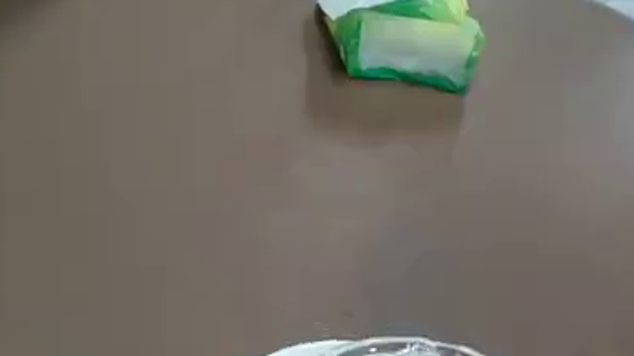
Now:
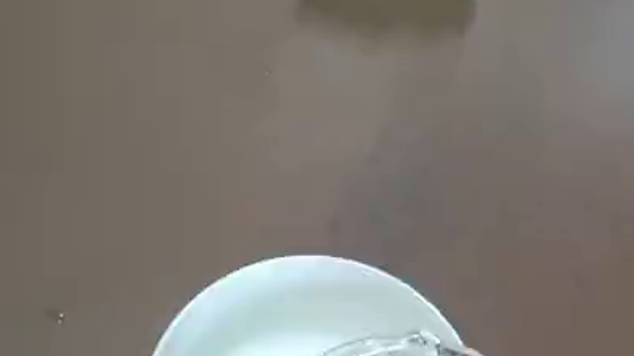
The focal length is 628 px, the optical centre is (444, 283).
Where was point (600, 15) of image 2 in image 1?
[584, 101]
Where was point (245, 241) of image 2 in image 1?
[266, 333]
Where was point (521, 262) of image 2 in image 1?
[527, 335]
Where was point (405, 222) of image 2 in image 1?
[414, 305]
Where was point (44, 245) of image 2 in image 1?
[84, 348]
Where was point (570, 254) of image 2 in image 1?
[574, 324]
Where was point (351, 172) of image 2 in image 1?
[362, 262]
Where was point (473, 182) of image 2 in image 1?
[476, 263]
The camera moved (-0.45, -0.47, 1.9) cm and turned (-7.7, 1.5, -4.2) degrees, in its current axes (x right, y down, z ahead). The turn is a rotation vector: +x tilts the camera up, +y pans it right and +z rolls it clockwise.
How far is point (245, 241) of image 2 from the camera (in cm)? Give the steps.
Same point in image 1: (266, 333)
Lens distortion: small
Corrected for the turn = (266, 333) rotated by (7.7, -1.5, 4.2) degrees = (248, 235)
Parallax in y = 235 - 241 = -6 px, too small to triangulate
Estimated depth: about 28.9 cm
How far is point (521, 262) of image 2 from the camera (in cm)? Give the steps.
Same point in image 1: (527, 335)
Lens distortion: small
Corrected for the turn = (527, 335) rotated by (7.7, -1.5, 4.2) degrees = (509, 256)
Parallax in x = 509 - 521 = -12 px
Pixels from centre = 509 - 444 = 65 px
Depth = (focal length * move right - pixels from centre * move ahead) / parallax = (628 * (-0.45) - 65 * 1.9) / (-12) = (-282.6 - 123.5) / (-12) = -406.1 / (-12) = 33.8 cm
